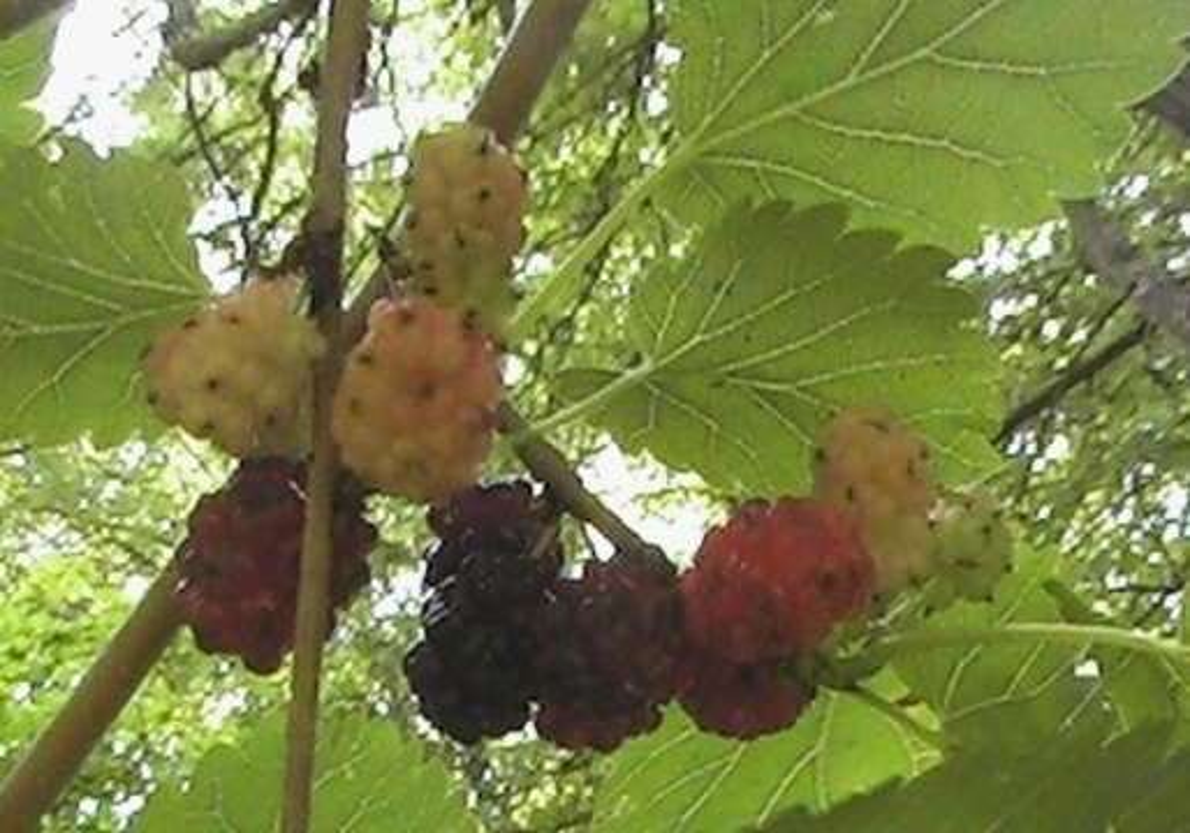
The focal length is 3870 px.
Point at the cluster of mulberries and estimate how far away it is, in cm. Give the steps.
Location: (628, 623)
Opposite edges: (410, 651), (869, 600)
Size in pixels = √((869 - 410)² + (651 - 600)²) = 462 px
Real size ≈ 3.7 cm
Depth = focal length · real size / size in pixels = 3870 · 3.7 / 462 = 31.0 cm
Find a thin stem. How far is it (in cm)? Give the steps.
Location: (584, 255)
Opposite edges: (510, 338), (674, 158)
Size in pixels = √((674 - 510)² + (338 - 158)²) = 244 px
Real size ≈ 2.2 cm
Depth = focal length · real size / size in pixels = 3870 · 2.2 / 244 = 34.9 cm
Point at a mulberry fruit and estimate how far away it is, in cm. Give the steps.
Location: (485, 612)
Opposite edges: (461, 741), (505, 484)
Size in pixels = √((505 - 461)² + (741 - 484)²) = 261 px
Real size ≈ 2.1 cm
Depth = focal length · real size / size in pixels = 3870 · 2.1 / 261 = 31.1 cm
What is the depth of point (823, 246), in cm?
35.5
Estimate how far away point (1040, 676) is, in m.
0.354
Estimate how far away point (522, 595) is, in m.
0.313
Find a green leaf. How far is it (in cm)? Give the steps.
Location: (790, 352)
Opposite edges: (563, 376), (980, 334)
Size in pixels = √((980 - 563)² + (376 - 334)²) = 419 px
Real size ≈ 3.9 cm
Depth = focal length · real size / size in pixels = 3870 · 3.9 / 419 = 36.0 cm
